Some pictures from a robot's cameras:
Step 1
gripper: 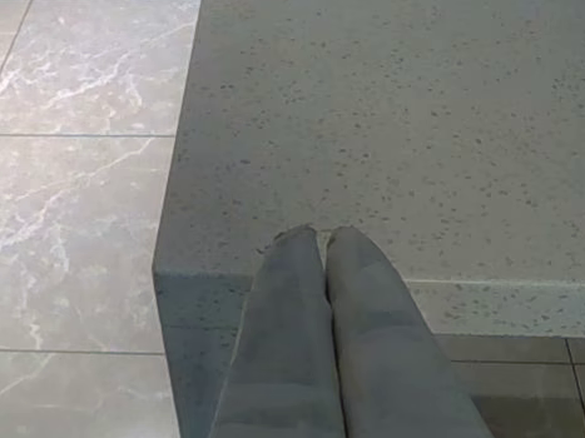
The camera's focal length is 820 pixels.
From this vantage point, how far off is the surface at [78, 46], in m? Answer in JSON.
{"estimate_m": 2.09}
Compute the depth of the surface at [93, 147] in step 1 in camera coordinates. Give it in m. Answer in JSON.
{"estimate_m": 1.80}
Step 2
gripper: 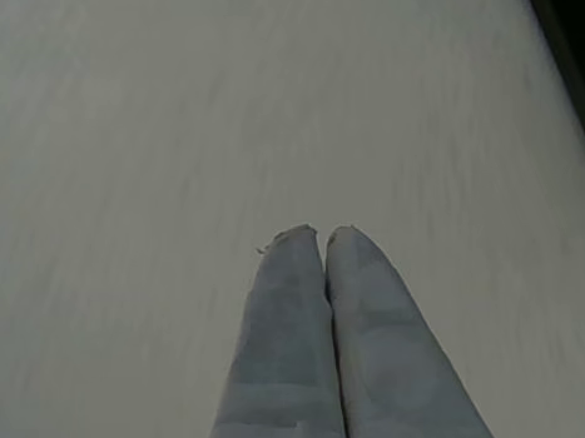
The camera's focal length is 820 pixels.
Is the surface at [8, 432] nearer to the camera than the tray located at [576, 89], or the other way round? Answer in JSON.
{"estimate": "surface at [8, 432]"}
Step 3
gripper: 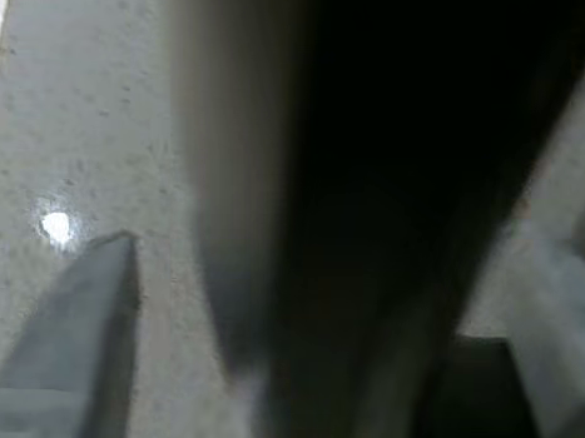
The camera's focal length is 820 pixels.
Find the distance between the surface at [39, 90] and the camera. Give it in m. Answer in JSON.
{"estimate_m": 0.27}
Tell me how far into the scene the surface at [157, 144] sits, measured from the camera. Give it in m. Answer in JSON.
{"estimate_m": 0.25}
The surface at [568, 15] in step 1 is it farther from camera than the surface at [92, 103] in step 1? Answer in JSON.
{"estimate": false}
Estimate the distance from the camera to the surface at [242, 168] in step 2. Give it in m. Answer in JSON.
{"estimate_m": 0.36}
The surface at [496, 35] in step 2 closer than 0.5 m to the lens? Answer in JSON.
{"estimate": true}
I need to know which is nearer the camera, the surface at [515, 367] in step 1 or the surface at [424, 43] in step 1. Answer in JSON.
{"estimate": "surface at [424, 43] in step 1"}
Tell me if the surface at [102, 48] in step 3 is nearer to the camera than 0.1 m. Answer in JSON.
{"estimate": false}
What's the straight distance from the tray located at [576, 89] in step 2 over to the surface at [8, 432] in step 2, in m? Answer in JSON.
{"estimate_m": 0.29}
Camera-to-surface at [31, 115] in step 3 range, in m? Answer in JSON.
{"estimate_m": 0.26}
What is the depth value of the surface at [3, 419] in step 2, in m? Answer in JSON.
{"estimate_m": 0.31}
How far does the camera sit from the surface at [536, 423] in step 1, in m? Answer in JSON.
{"estimate_m": 1.30}
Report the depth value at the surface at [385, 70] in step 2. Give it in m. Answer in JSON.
{"estimate_m": 0.39}
